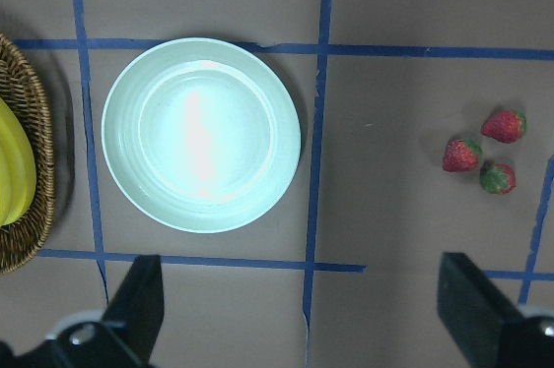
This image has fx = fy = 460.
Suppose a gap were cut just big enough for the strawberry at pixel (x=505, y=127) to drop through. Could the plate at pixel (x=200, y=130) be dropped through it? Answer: no
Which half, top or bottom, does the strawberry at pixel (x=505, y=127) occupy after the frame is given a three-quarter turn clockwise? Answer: top
